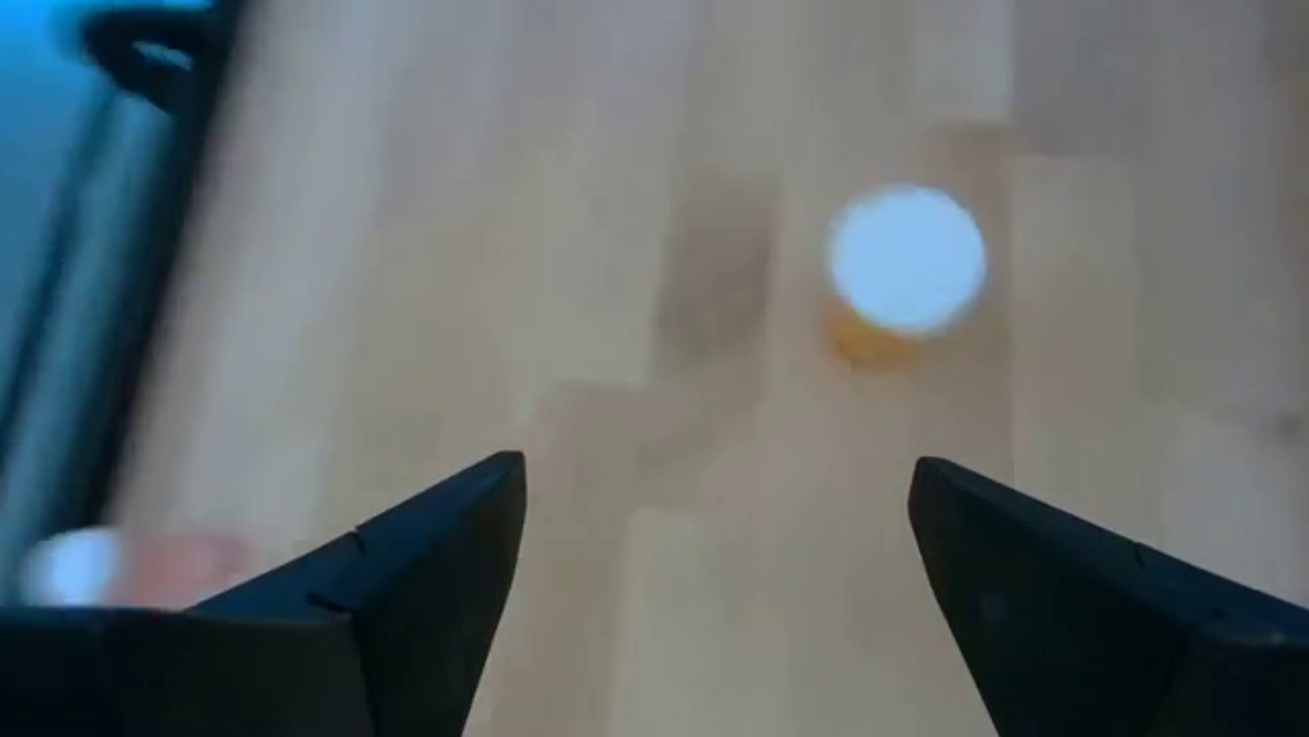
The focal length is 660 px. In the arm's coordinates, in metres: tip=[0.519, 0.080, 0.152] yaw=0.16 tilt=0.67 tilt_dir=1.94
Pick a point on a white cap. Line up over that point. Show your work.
White cap: pixel (907, 236)
Where the gripper would land: (752, 542)
Offset right in the image ≈ 0.052 m
Offset up in the image ≈ 0.085 m
Image right, in the arm's axes = (cos(yaw), sin(yaw)) = (cos(0.16), sin(0.16)) = (0.987, 0.159)
Image up, in the arm's axes = (-sin(yaw), cos(yaw)) = (-0.159, 0.987)
Move = offset right × image right + offset up × image up = 0.052 × (0.987, 0.159) + 0.085 × (-0.159, 0.987) = (0.038, 0.092) m
Goal = tip + move = (0.519, 0.080) + (0.038, 0.092) = (0.557, 0.172) m
Distance to move = √(0.038² + 0.092²) = 0.100 m
Lined up before moving (within 0.02 m)? 0.100 ≥ 0.02, so no
